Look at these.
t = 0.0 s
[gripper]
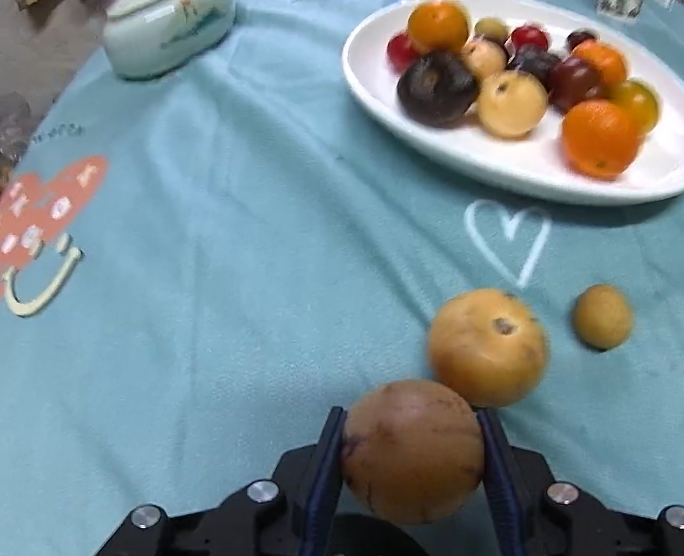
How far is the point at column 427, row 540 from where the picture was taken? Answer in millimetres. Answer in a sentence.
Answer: The range from the camera to the point at column 427, row 540 is 119 mm.
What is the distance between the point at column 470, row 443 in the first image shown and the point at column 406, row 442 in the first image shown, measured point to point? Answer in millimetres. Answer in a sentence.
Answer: From the point at column 470, row 443 in the first image shown to the point at column 406, row 442 in the first image shown it is 17 mm.
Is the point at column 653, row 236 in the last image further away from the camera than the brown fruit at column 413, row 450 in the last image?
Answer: yes
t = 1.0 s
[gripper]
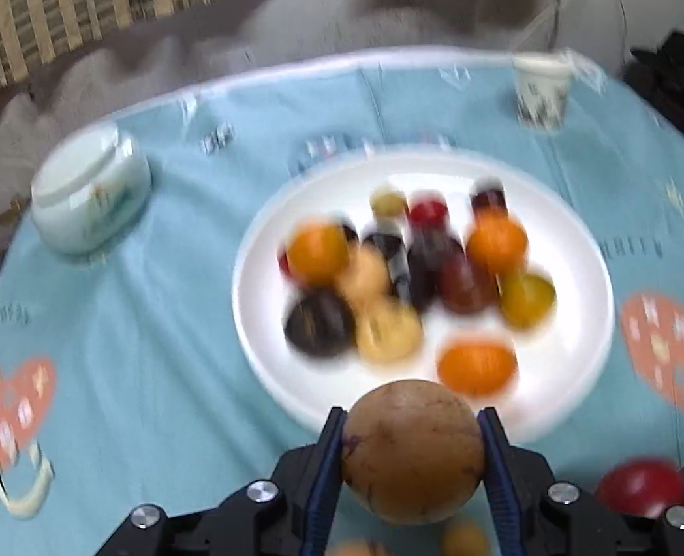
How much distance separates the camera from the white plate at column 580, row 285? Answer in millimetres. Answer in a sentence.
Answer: The distance from the camera to the white plate at column 580, row 285 is 247 mm.
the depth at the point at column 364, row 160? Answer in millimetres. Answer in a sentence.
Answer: The point at column 364, row 160 lies at roughly 330 mm from the camera.
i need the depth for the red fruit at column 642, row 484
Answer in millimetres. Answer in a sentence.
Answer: Measured from the camera, the red fruit at column 642, row 484 is 101 mm away.
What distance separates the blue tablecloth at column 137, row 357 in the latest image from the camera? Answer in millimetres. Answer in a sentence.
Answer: The camera sees the blue tablecloth at column 137, row 357 in the latest image at a depth of 263 mm.
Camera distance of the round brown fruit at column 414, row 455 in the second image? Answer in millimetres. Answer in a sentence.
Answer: The camera depth at the round brown fruit at column 414, row 455 in the second image is 89 mm.
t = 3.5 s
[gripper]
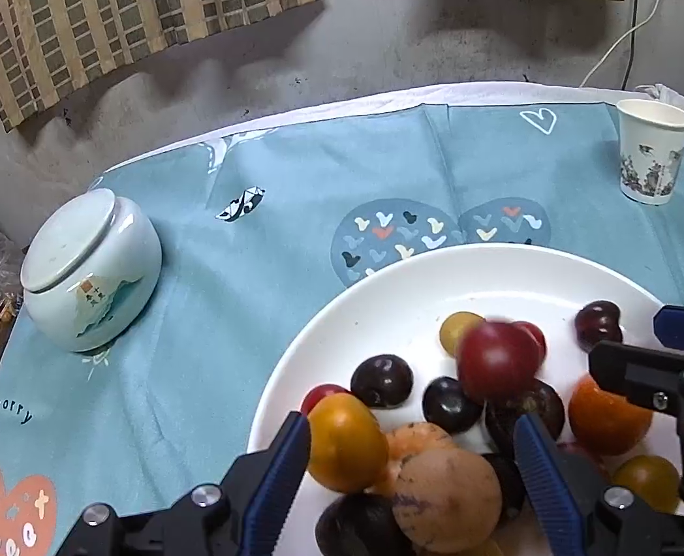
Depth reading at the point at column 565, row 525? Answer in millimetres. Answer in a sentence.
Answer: The point at column 565, row 525 has a depth from the camera of 62 mm.
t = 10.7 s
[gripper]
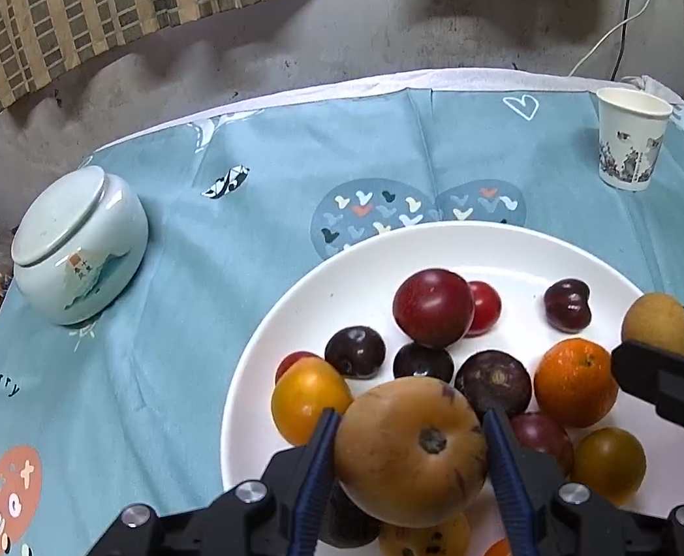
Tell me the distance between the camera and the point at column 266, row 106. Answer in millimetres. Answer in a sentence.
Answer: Seen from the camera, the point at column 266, row 106 lies at a depth of 455 mm.
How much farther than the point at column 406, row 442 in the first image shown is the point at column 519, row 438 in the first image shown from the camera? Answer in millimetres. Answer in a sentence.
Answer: The difference in camera distance, the point at column 519, row 438 in the first image shown minus the point at column 406, row 442 in the first image shown, is 44 mm.
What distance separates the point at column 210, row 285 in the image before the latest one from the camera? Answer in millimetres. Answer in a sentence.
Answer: The range from the camera to the point at column 210, row 285 in the image before the latest one is 298 mm.
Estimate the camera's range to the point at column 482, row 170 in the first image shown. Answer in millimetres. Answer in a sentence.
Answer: The point at column 482, row 170 in the first image shown has a depth from the camera of 168 mm.
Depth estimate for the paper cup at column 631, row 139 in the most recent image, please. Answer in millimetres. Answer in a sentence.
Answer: The estimated depth of the paper cup at column 631, row 139 in the most recent image from the camera is 255 mm.
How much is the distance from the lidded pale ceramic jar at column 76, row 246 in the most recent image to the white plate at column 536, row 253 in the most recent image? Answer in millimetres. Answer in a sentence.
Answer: From the lidded pale ceramic jar at column 76, row 246 in the most recent image to the white plate at column 536, row 253 in the most recent image it is 322 mm.
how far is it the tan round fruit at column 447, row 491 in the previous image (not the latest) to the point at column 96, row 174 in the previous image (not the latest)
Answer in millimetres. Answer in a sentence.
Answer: From the tan round fruit at column 447, row 491 in the previous image (not the latest) to the point at column 96, row 174 in the previous image (not the latest) it is 1198 mm.
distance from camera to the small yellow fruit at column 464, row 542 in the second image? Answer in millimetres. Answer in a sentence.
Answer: Relative to the camera, the small yellow fruit at column 464, row 542 in the second image sits at a depth of 159 mm.
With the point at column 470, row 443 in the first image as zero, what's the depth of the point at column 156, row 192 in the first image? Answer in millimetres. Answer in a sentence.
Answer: Taking the point at column 470, row 443 in the first image as the reference, the point at column 156, row 192 in the first image is farther away by 132 mm.
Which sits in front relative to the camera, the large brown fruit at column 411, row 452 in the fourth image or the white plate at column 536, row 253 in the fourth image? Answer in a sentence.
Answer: Of the large brown fruit at column 411, row 452 in the fourth image and the white plate at column 536, row 253 in the fourth image, the camera is closer to the large brown fruit.
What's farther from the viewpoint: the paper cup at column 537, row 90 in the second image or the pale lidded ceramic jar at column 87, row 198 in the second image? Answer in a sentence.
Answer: As for the paper cup at column 537, row 90 in the second image and the pale lidded ceramic jar at column 87, row 198 in the second image, the farther away is the paper cup.
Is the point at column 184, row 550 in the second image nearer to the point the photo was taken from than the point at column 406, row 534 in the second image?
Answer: yes
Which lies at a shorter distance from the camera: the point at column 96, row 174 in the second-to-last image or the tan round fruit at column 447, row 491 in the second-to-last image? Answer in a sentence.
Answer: Of the tan round fruit at column 447, row 491 in the second-to-last image and the point at column 96, row 174 in the second-to-last image, the one nearer the lens is the tan round fruit at column 447, row 491 in the second-to-last image.
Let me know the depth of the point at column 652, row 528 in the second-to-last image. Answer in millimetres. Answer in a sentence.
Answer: Seen from the camera, the point at column 652, row 528 in the second-to-last image lies at a depth of 47 mm.
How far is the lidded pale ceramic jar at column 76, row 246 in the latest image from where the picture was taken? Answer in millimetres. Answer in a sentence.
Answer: In camera coordinates, the lidded pale ceramic jar at column 76, row 246 in the latest image has a depth of 252 mm.
